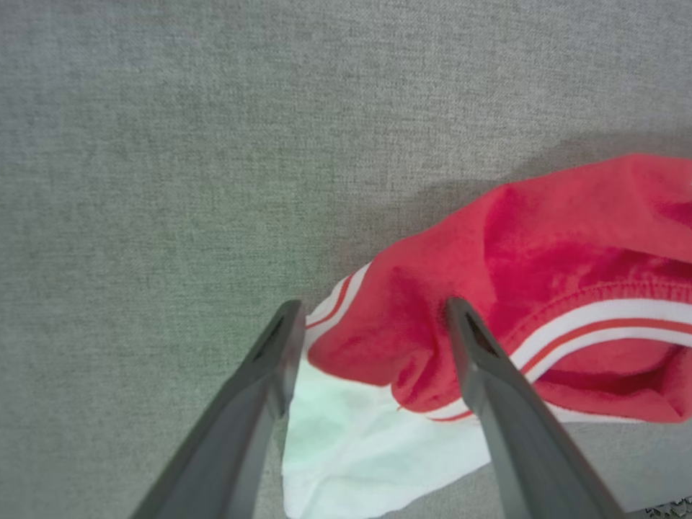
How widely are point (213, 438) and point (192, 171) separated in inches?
3.29

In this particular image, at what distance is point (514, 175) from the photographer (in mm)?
118

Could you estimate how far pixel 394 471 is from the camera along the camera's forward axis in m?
0.152

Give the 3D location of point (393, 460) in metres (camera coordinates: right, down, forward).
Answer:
(0.020, 0.085, 0.149)

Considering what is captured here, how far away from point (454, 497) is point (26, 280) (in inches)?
7.57

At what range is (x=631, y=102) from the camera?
11.5 centimetres

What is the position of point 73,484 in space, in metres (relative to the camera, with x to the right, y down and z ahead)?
(-0.104, 0.086, 0.140)

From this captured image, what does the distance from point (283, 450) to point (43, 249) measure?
11.0cm

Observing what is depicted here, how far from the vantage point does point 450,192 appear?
4.67 inches

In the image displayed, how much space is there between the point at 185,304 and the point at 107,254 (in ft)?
0.096

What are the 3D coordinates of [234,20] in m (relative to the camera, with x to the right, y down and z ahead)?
(-0.035, -0.075, 0.109)

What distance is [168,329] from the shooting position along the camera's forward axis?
0.415 feet

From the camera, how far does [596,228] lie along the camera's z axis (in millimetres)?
111

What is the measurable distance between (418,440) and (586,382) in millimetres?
73

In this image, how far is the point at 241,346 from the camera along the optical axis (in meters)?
0.129

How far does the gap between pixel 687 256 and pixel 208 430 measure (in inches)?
6.13

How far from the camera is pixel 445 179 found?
0.118 meters

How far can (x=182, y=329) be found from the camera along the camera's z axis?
12.7 cm
